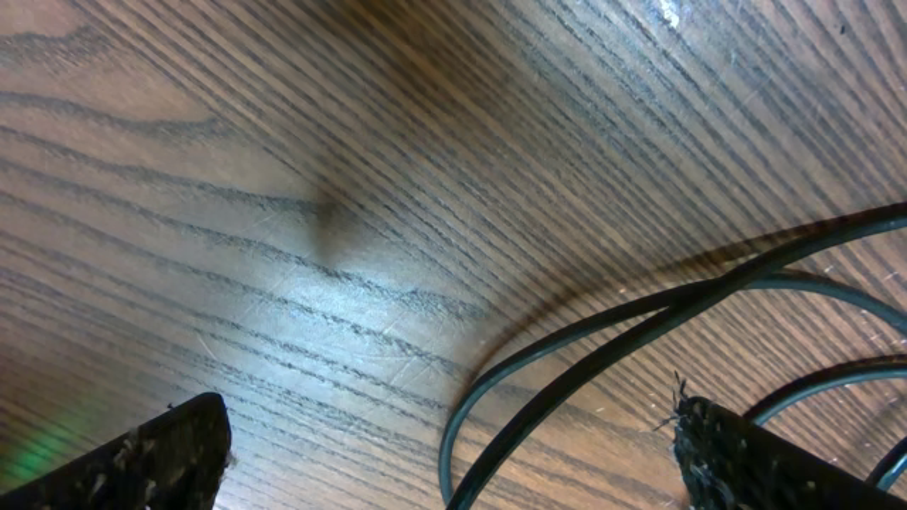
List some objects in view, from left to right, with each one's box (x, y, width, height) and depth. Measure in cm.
- black cable: [438, 272, 469, 231], 12.0 cm
- black cable: [439, 204, 468, 306], 12.4 cm
- black cable: [743, 357, 164, 133], 14.8 cm

